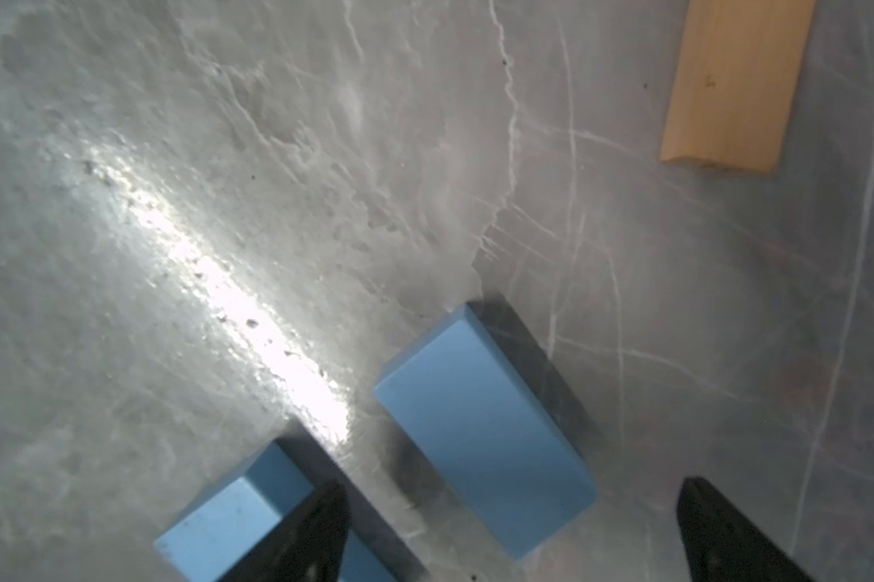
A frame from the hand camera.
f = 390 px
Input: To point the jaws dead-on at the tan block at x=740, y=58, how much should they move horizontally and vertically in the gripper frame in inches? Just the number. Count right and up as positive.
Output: (2, 4)
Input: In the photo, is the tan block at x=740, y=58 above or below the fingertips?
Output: above
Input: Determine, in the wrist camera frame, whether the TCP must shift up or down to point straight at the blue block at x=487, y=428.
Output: up
